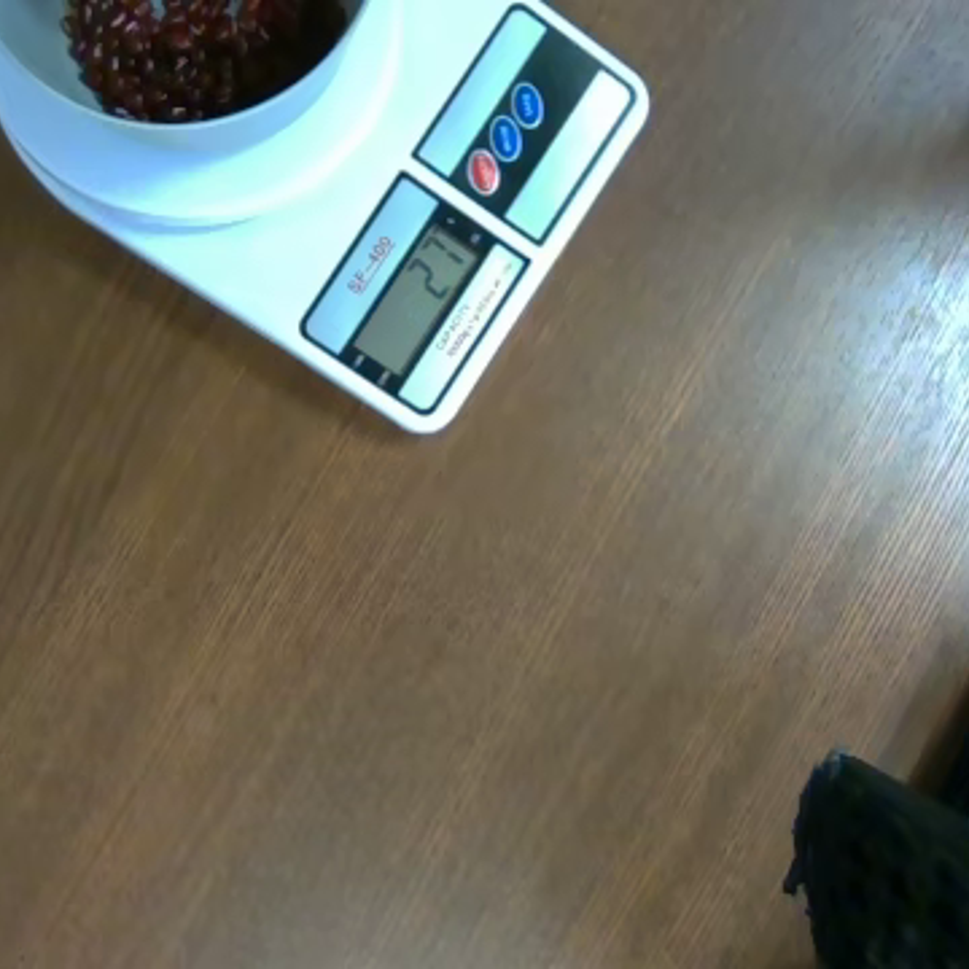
L/R of the display at column 442, row 259 w.r.t. gripper: right
L/R of the scale at column 370, row 230 w.r.t. gripper: left
wrist-cam vertical offset from the gripper axis to the bowl at column 246, row 122: 56 mm up
the bowl at column 246, row 122 left-right relation to gripper: left
the scale at column 370, row 230 observed depth: 304 mm
wrist frame vert delta from the gripper axis to the display at column 442, row 259: 8 mm up
Wrist image vertical direction from the gripper's centerline for the scale at column 370, row 230: up
